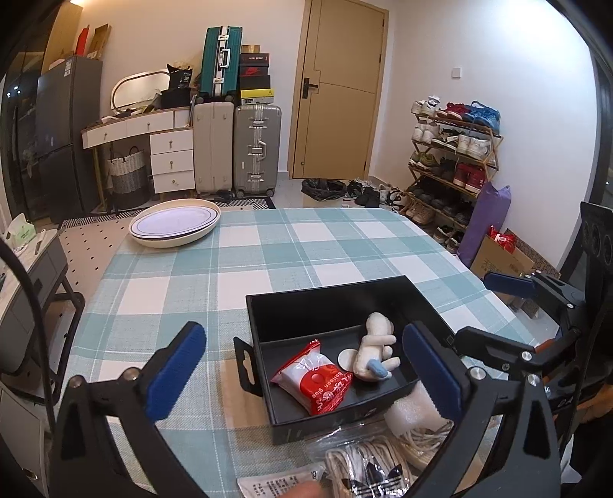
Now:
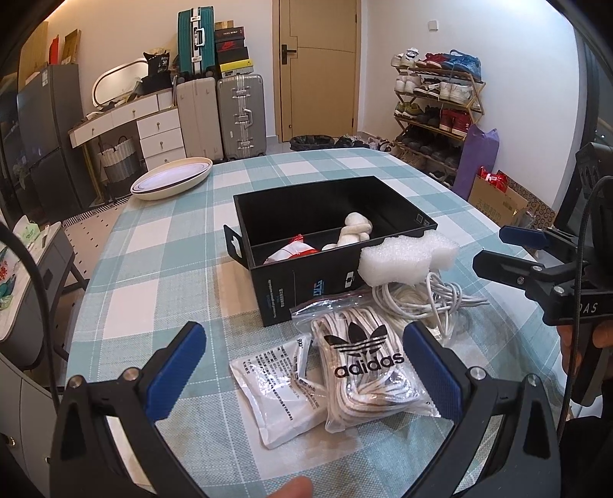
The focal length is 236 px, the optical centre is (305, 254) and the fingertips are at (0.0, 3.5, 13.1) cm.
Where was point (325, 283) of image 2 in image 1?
[344, 414]
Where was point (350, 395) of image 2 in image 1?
out of view
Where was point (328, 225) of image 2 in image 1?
[347, 323]
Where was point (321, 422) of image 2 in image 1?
out of view
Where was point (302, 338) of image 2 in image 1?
[316, 471]
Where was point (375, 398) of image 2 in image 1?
out of view
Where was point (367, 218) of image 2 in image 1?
[389, 320]
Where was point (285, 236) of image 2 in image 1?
[298, 335]
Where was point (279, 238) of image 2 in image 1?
[292, 337]
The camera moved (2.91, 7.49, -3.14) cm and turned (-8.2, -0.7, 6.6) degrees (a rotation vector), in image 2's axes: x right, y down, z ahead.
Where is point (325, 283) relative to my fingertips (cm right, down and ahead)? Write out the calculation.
Same point in image 1: (344, 414)
Lens distortion: too large to triangulate
Depth ≈ 19.2 cm
Right of the camera = (x - centre x) · depth / focal length = (325 - 305) · 19.2 / 236 = 1.6 cm
Down from the camera = (y - centre y) · depth / focal length = (283 - 254) · 19.2 / 236 = 2.4 cm
Offset = (right, down, depth) - fingertips = (1.6, 2.4, 19.2) - (0.0, 3.5, 13.1) = (1.6, -1.1, 6.1) cm
Between the fingers? no
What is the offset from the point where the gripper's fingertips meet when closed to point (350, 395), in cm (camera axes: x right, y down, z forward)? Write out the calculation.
Same point in image 1: out of view, so can't triangulate
Depth ≈ 11.4 cm
Right of the camera ≈ 2.5 cm
Down from the camera ≈ 7.9 cm
Offset = (right, down, depth) - fingertips = (2.5, 7.9, 11.4) - (0.0, 3.5, 13.1) = (2.5, 4.4, -1.7) cm
Between the fingers? no
